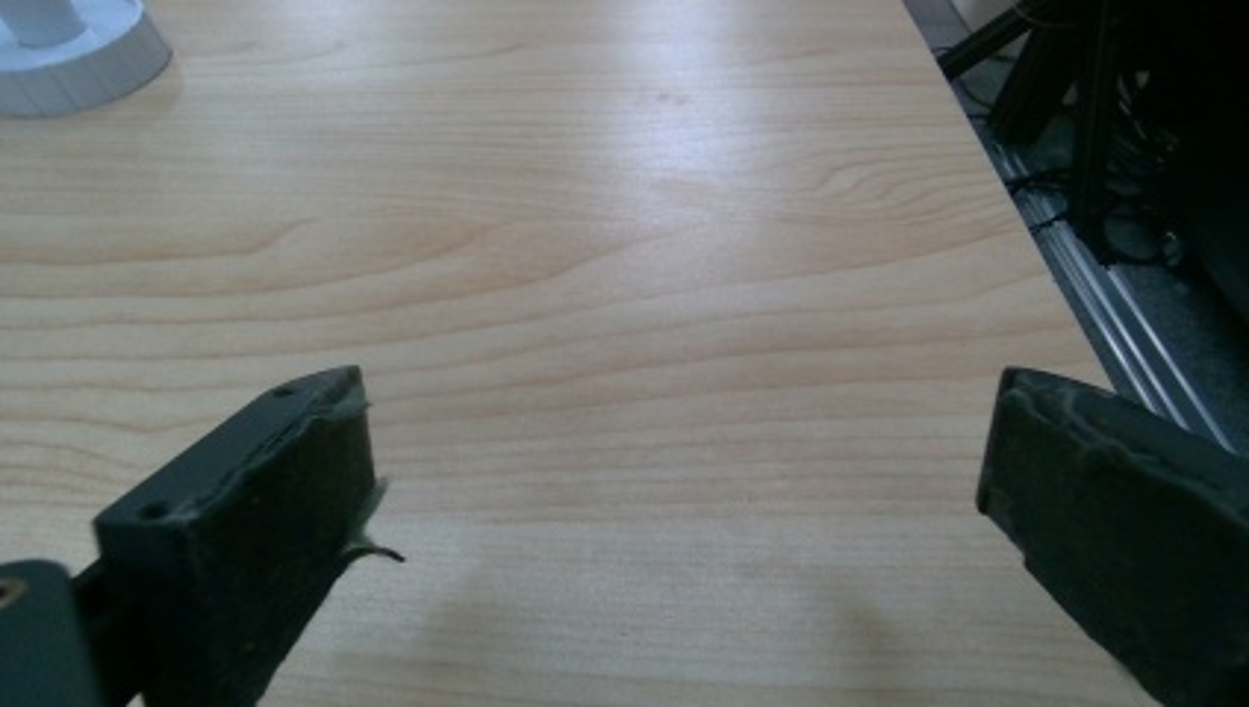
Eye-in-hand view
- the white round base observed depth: 21.0 centimetres
